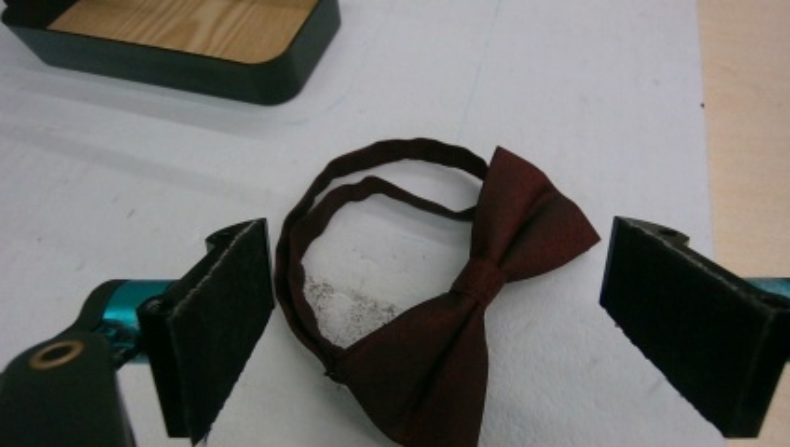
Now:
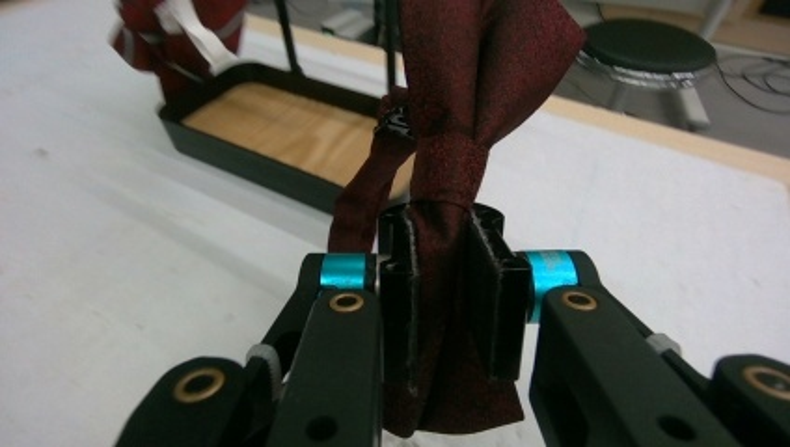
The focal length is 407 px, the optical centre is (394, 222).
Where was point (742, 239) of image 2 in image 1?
[647, 44]
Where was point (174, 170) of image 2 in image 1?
[47, 84]
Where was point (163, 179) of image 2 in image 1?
[36, 96]
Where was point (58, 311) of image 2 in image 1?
out of view
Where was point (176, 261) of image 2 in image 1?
[66, 173]
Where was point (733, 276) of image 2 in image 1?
[635, 80]
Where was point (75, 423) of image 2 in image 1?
out of view
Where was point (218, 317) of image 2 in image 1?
[120, 215]
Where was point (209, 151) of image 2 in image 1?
[77, 54]
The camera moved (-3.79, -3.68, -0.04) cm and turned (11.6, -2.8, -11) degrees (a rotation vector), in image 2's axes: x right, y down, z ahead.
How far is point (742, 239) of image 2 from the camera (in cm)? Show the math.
Same point in image 1: (647, 44)
Lens distortion: small
Without the rotation = (647, 44) rotated by (-11.6, 2.8, 11) degrees = (682, 182)
Shift in x = 682 - 742 = -60 px
Pixels from centre = 682 - 394 = 288 px
Depth = (focal length * move right - pixels from centre * move ahead) / shift = (407 * (-3.79) - 288 * (-0.04)) / (-60) = (-1542.53 - (-11.52)) / (-60) = -1531.01 / (-60) = 25.5 cm
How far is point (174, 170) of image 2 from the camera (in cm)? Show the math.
Same point in image 1: (47, 84)
Lens distortion: small
Without the rotation = (47, 84) rotated by (-11.6, 2.8, 11) degrees = (120, 119)
Shift in x = 120 - 174 = -54 px
Pixels from centre = 120 - 394 = -274 px
Depth = (focal length * move right - pixels from centre * move ahead) / shift = (407 * (-3.79) - (-274) * (-0.04)) / (-54) = (-1542.53 - 10.96) / (-54) = -1553.49 / (-54) = 28.8 cm
